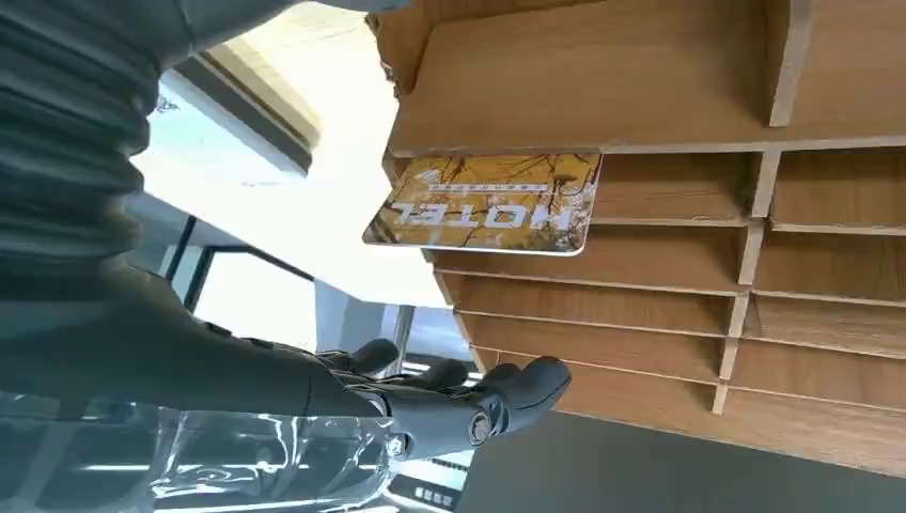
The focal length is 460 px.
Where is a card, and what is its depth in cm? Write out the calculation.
Pixel: (487, 204)
Edges: (388, 197), (592, 205)
Apparent size = √((592 − 388)² + (205 − 197)²) = 204 px
Actual size ≈ 5.3 cm
Distance = focal length × actual size / apparent size = 460 × 5.3 / 204 = 12.0 cm
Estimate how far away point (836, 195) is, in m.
0.114
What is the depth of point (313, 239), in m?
0.512
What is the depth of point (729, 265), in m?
0.139
